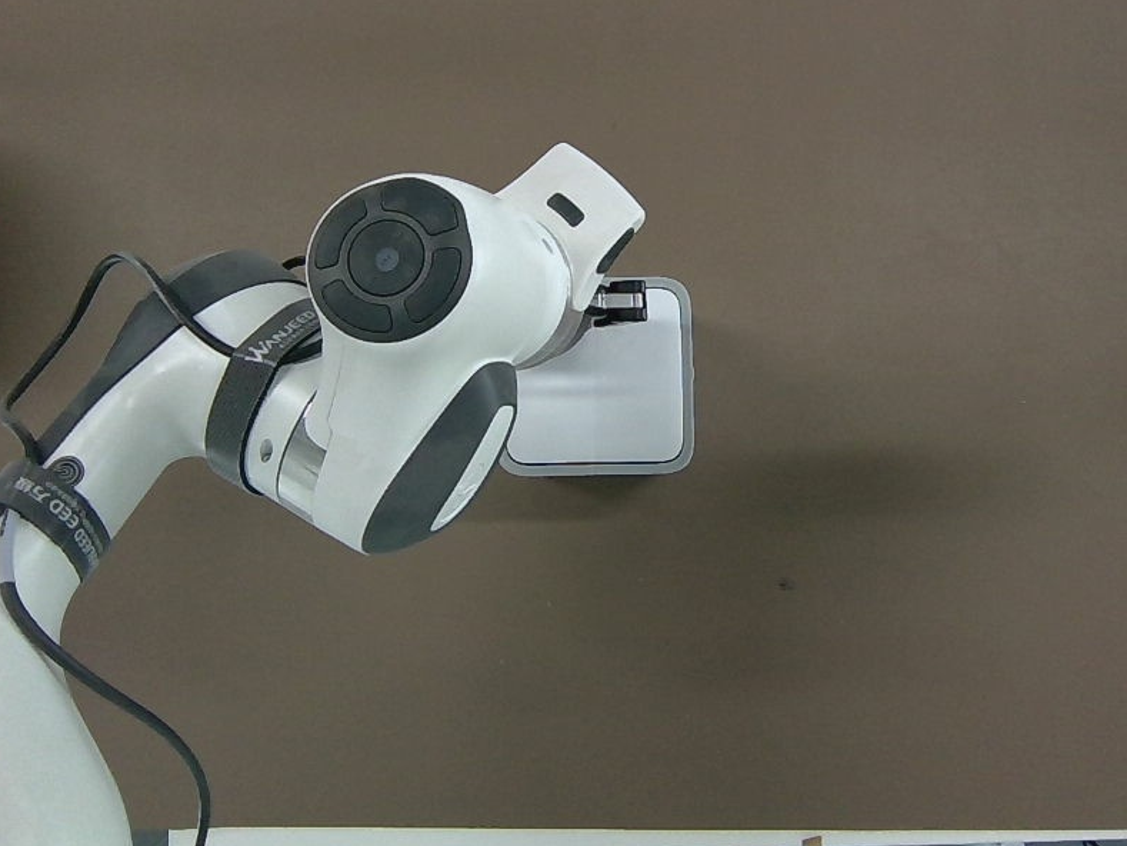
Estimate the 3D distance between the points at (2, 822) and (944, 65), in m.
0.857
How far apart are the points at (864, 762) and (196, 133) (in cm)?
79.8
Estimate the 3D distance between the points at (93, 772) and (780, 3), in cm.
78.5
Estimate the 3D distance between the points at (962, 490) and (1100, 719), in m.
0.218
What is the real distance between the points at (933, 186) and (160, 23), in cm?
71.3
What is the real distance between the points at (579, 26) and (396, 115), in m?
0.184
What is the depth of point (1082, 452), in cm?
84.7
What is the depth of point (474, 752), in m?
0.817
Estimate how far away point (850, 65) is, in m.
0.884
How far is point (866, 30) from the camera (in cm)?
88.7
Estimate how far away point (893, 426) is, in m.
0.849
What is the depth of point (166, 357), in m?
0.441
